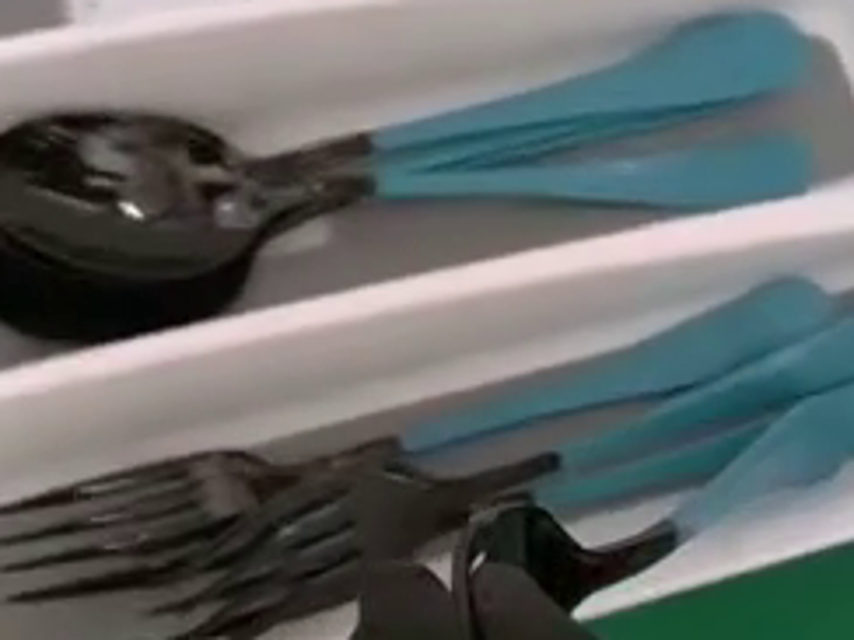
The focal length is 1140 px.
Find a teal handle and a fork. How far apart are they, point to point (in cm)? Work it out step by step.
Teal handle: pixel (782, 309), depth ≈ 24.0 cm
Fork: pixel (166, 501), depth ≈ 21.9 cm
Offset across the image ≈ 13.3 cm
Depth offset = 24.0 − 21.9 = 2.1 cm
Straight-line distance = √(offset across the image² + depth offset²) = √(13.3² + 2.1²) = 13.5 cm
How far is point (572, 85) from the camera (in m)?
0.25
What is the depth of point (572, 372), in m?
0.23
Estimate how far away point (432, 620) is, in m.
0.09
